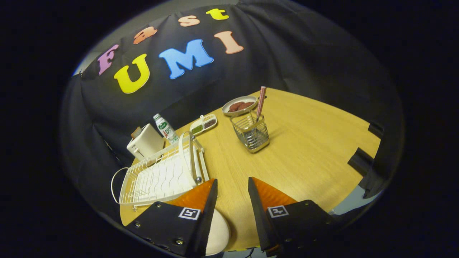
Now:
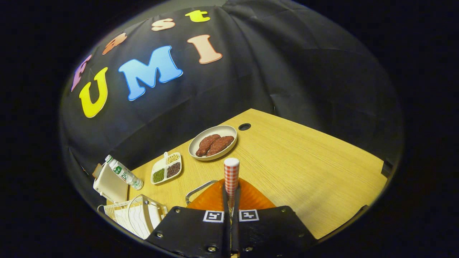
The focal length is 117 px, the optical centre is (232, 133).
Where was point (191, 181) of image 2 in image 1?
[225, 129]
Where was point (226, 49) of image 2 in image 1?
[246, 42]
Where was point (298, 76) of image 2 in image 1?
[304, 65]
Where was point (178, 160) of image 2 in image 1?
[213, 118]
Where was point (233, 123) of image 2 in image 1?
[255, 95]
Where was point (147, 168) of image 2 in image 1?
[184, 129]
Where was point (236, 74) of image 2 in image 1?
[256, 62]
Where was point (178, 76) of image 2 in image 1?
[210, 62]
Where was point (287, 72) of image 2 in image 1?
[295, 61]
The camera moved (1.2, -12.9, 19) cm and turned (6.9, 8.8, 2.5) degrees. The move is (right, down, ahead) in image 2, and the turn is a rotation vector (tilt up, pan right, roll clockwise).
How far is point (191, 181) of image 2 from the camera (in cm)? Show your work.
Same point in image 1: (225, 129)
Lens distortion: too large to triangulate
Depth ≈ 30.4 cm
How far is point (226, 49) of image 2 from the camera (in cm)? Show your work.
Same point in image 1: (246, 42)
Lens distortion: too large to triangulate
Depth ≈ 59.9 cm
